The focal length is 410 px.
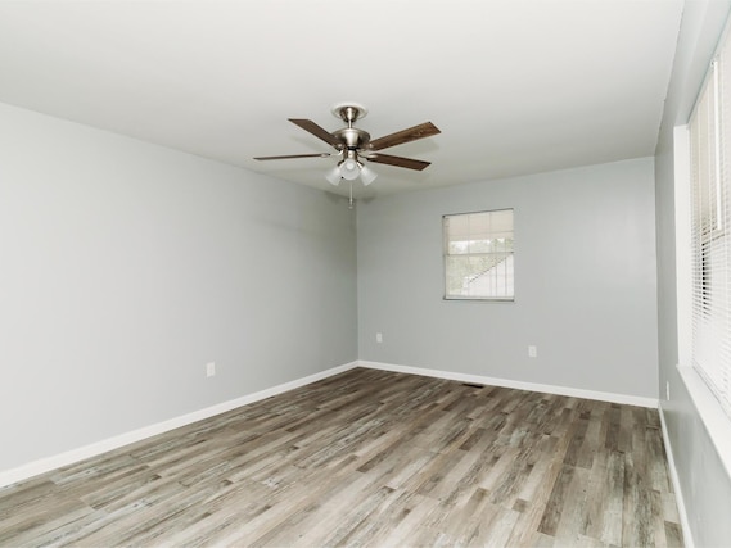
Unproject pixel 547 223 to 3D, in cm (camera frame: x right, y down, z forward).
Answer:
(201, -55, 449)

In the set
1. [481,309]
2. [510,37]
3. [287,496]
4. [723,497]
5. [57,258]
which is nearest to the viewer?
[723,497]

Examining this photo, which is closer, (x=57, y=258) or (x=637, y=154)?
(x=57, y=258)

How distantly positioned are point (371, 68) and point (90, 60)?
1.49m

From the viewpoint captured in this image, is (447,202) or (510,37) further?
(447,202)

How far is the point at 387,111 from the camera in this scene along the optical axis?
2.78m

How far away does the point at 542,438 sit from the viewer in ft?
10.6

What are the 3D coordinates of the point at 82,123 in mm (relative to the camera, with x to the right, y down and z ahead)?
(-2075, -1104, 3008)

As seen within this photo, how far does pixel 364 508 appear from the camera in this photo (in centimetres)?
228

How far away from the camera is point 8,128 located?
267 centimetres

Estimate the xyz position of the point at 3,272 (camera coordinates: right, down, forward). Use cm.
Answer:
(-232, -1, 262)

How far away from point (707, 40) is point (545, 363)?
11.8ft

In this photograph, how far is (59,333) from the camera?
9.45 ft

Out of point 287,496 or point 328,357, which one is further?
point 328,357

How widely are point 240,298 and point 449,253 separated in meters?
2.62

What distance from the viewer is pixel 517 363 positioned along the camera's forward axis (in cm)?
467

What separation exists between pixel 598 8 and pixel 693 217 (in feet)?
4.01

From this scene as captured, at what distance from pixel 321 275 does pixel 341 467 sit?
2793mm

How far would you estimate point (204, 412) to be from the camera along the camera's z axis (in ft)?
12.4

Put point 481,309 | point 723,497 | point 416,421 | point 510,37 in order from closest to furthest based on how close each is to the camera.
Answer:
point 723,497
point 510,37
point 416,421
point 481,309

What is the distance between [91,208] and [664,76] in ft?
12.7

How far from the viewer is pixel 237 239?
4127 mm

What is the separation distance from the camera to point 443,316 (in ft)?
17.0
